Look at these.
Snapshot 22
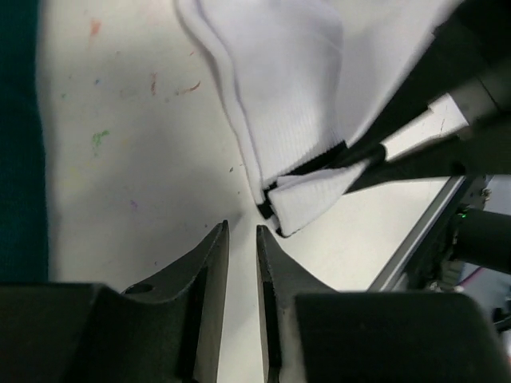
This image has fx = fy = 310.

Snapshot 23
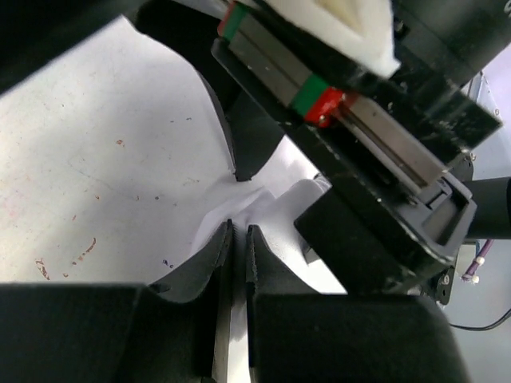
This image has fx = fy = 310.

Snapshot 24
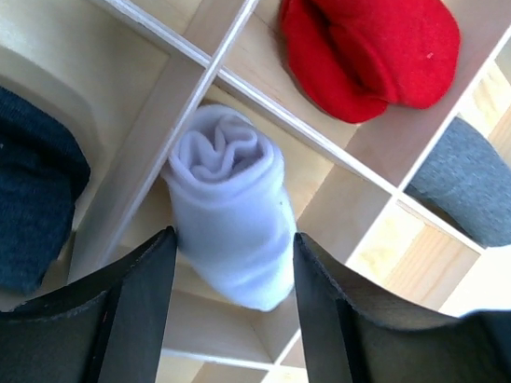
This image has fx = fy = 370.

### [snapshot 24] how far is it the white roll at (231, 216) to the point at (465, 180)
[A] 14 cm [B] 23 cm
[A] 14 cm

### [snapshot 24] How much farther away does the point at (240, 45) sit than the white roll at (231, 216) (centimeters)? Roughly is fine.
2 cm

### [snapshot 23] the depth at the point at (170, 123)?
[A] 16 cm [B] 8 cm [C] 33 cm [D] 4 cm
[A] 16 cm

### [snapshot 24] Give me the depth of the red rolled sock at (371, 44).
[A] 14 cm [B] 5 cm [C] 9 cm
[A] 14 cm

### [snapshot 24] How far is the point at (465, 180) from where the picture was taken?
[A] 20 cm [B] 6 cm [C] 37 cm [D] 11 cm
[A] 20 cm

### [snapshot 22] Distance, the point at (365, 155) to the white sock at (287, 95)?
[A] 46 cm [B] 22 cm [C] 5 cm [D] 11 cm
[C] 5 cm

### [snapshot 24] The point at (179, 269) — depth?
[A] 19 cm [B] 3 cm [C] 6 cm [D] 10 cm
[A] 19 cm

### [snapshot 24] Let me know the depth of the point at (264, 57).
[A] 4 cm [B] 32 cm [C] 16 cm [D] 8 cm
[C] 16 cm

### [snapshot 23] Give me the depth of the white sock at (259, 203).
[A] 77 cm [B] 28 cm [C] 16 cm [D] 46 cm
[C] 16 cm

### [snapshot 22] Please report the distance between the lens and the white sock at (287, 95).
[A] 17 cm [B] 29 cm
[A] 17 cm

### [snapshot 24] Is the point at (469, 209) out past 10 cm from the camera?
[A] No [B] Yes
[B] Yes

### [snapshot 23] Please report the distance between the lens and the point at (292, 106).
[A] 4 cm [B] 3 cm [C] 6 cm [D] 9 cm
[C] 6 cm

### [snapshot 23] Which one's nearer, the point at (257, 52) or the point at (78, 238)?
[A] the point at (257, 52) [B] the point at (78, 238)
[A] the point at (257, 52)

